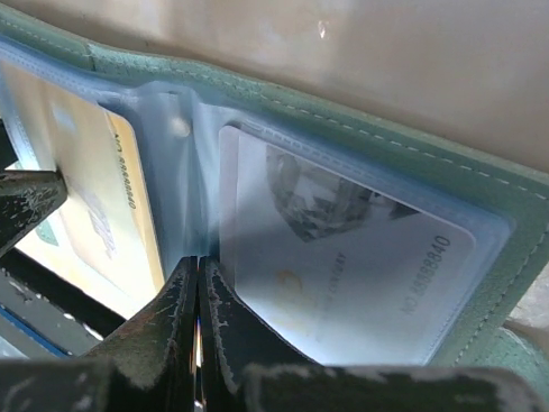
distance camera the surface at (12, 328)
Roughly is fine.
That's 32 cm.
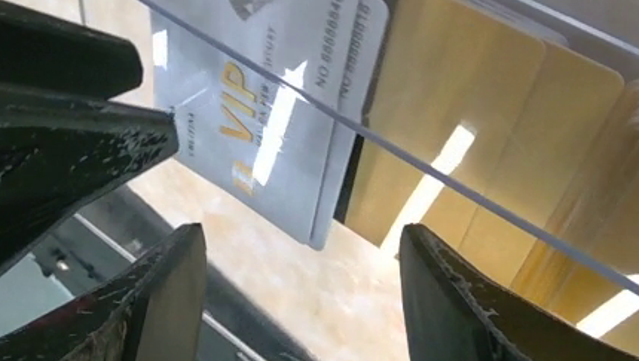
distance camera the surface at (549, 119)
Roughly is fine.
That's 14 cm.
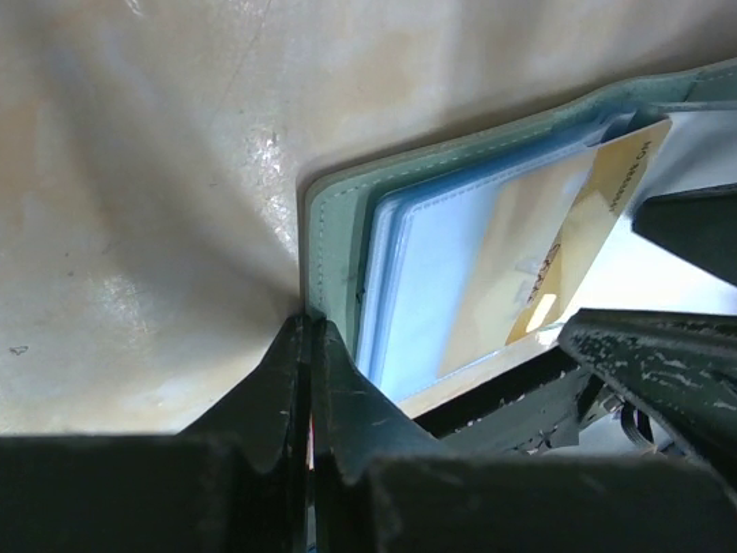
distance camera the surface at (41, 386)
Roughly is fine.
That's 12 cm.
